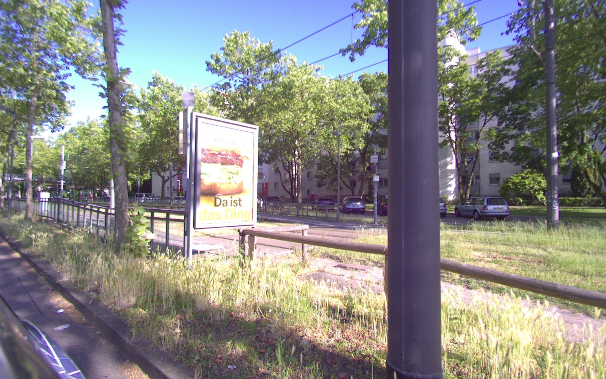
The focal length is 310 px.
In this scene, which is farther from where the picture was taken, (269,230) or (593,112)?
(593,112)

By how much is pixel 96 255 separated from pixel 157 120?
79.0ft

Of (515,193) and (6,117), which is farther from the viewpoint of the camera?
(515,193)

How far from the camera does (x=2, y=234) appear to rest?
11.0 metres

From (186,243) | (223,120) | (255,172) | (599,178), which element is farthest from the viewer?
(599,178)

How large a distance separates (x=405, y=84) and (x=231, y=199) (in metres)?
4.38

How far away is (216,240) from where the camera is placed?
971 centimetres

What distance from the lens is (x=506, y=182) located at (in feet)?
111

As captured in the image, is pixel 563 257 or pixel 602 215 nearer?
pixel 563 257

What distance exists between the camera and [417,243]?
8422 millimetres

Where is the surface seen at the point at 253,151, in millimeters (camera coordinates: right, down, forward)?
(-885, -714, 6224)

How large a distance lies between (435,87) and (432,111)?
0.46 feet

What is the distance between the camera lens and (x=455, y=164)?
37.7 meters

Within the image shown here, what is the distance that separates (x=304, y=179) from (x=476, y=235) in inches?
1682

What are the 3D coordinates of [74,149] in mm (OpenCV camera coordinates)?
(-34371, -5724, 48227)

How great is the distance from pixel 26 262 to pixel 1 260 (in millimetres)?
1262

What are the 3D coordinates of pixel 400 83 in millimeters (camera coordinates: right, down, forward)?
(654, -655, 2025)

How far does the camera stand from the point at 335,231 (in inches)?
501

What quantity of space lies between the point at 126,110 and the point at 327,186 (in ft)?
138

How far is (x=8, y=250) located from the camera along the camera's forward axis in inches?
342

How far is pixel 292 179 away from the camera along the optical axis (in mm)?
45448

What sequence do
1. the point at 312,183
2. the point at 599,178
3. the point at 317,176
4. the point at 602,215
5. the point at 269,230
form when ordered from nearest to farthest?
the point at 269,230 → the point at 602,215 → the point at 599,178 → the point at 317,176 → the point at 312,183

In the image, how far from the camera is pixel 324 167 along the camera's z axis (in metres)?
41.2
